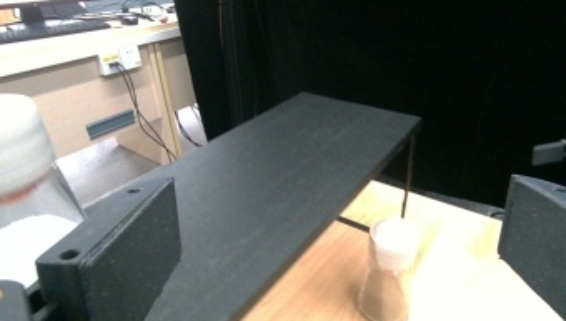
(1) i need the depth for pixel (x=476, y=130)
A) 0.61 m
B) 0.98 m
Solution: B) 0.98 m
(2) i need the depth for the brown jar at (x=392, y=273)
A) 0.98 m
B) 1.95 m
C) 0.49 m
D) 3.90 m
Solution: C) 0.49 m
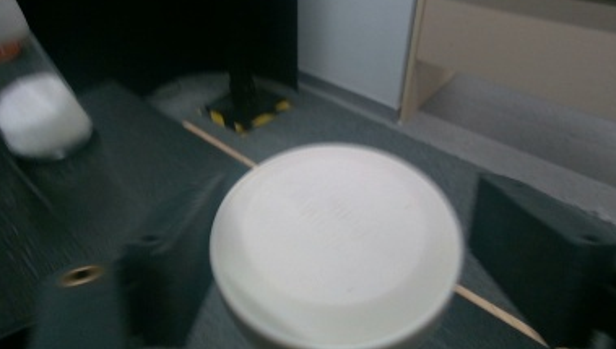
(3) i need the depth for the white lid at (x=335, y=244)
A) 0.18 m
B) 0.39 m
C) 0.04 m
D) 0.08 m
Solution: D) 0.08 m
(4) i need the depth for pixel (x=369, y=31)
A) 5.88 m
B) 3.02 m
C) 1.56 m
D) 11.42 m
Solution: C) 1.56 m
